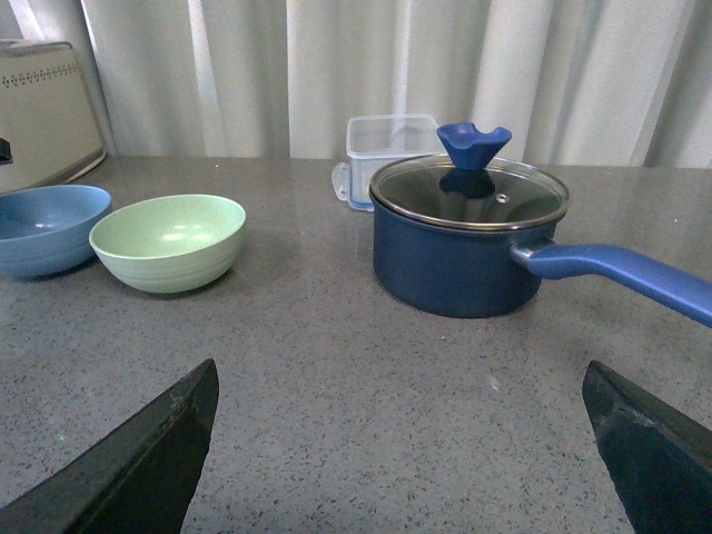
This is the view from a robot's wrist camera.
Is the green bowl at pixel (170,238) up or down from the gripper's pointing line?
down
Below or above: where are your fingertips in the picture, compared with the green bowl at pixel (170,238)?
below
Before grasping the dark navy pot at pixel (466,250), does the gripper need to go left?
no
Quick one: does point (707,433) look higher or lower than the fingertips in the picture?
lower
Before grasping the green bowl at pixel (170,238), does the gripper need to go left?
yes
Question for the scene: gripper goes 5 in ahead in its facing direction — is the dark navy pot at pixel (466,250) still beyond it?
yes
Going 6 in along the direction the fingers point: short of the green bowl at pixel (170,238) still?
yes
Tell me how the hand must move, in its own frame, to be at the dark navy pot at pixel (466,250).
right: 3.0 in, down: 3.4 in, forward: 8.9 in
